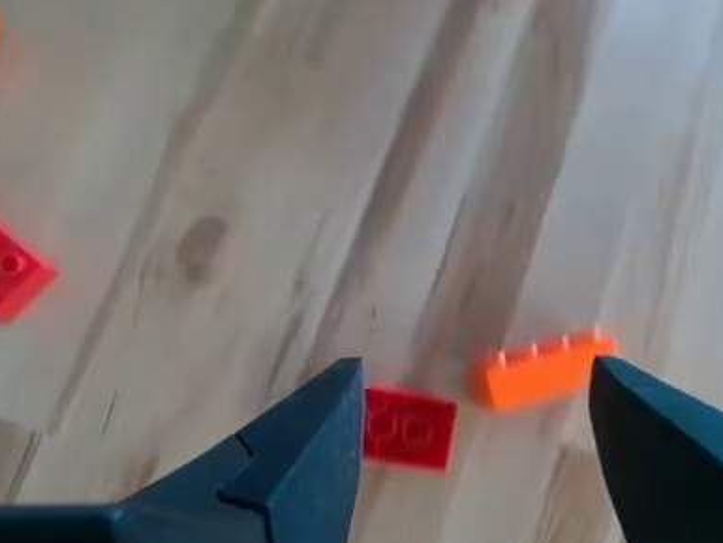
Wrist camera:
If the gripper drifted off the small red block at (410, 429) and ended up over the orange block at (543, 369), which way did it drift, right or left?
right
If the gripper swept sideways toward the orange block at (543, 369), which of its sides, left or right, would the gripper reach last, as seen from the camera?
right
